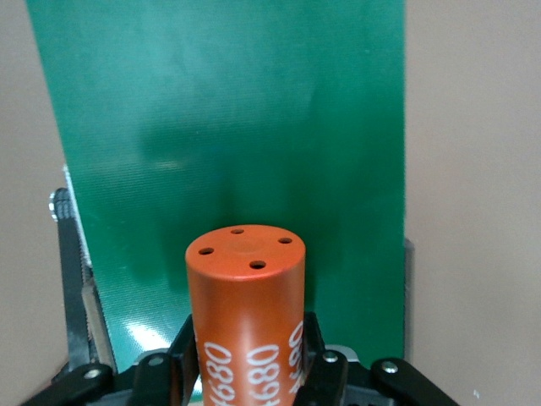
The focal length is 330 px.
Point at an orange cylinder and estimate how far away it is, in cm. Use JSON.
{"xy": [245, 268], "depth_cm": 11.1}
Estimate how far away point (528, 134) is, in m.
0.233
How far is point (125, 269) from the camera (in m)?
0.152
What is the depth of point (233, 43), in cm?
13.5
